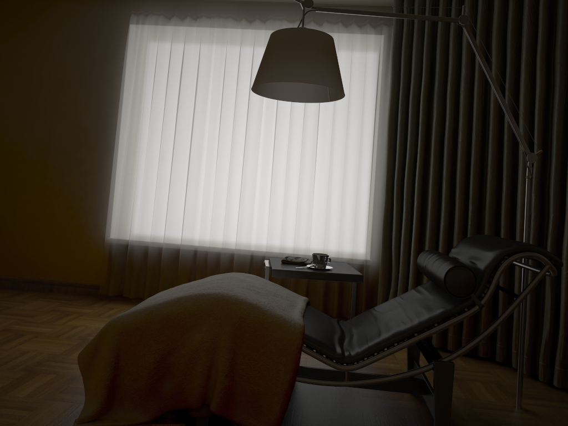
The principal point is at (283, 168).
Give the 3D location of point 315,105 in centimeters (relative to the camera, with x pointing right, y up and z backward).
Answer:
(24, 49, -379)

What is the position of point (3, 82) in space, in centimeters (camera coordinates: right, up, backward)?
(-236, 72, -412)

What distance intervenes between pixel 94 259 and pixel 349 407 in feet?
8.43

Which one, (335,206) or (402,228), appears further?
(335,206)

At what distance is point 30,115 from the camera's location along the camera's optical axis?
13.4 ft

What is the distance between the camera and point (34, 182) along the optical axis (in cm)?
404

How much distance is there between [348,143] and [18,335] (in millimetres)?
2502

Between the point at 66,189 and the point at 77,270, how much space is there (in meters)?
0.66

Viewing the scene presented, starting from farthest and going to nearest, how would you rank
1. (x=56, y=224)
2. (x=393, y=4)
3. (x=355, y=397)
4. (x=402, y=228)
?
(x=56, y=224), (x=393, y=4), (x=402, y=228), (x=355, y=397)

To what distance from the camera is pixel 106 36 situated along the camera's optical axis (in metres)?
4.07

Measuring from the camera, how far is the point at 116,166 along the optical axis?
3.90 metres

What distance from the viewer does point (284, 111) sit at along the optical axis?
3.81m

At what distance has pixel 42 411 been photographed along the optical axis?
193cm

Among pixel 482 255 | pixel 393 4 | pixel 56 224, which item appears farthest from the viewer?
pixel 56 224

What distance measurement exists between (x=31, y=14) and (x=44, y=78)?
22.2 inches

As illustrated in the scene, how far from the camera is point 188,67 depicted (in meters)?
3.91

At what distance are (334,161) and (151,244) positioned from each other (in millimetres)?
1556

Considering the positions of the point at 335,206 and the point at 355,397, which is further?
the point at 335,206

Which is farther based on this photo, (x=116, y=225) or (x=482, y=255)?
(x=116, y=225)

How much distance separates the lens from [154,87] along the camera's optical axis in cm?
390

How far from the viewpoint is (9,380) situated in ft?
7.21

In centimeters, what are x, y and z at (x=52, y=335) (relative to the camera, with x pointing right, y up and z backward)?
(-136, -98, -287)

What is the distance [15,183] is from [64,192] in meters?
0.44
